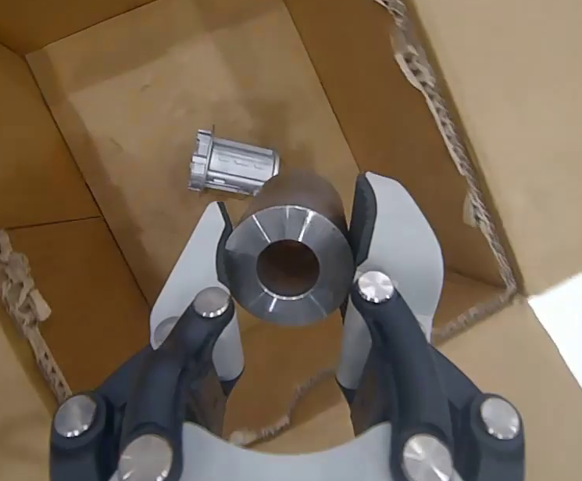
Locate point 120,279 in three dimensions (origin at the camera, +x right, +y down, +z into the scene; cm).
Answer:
(-13.2, 3.2, 30.1)

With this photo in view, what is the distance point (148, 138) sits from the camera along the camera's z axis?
30.7 centimetres

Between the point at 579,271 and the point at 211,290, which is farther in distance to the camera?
the point at 579,271

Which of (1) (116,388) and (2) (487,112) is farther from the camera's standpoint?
(2) (487,112)

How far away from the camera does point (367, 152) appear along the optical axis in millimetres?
292

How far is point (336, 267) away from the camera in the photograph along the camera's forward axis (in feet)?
0.357

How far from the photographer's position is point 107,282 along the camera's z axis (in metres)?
0.279

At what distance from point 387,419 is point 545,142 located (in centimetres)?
18.5

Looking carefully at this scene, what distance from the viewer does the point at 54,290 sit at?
0.213m

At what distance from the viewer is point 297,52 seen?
30.9cm

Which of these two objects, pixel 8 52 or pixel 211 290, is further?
pixel 8 52

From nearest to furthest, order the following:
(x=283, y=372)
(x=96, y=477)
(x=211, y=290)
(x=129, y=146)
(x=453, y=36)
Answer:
(x=96, y=477) → (x=211, y=290) → (x=453, y=36) → (x=283, y=372) → (x=129, y=146)

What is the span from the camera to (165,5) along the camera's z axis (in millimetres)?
291

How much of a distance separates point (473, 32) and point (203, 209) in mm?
238

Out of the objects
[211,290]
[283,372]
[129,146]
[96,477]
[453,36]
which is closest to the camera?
[96,477]

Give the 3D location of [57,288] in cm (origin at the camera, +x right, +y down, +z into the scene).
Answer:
(-13.0, 2.8, 21.7)

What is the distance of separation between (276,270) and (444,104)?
0.137 m

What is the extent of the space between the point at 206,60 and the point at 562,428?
0.342 m

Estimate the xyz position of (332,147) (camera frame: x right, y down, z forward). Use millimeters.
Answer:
(35, -78, 325)

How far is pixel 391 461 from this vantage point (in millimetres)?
62

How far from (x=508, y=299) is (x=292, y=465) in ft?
0.608

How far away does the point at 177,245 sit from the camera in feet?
1.065
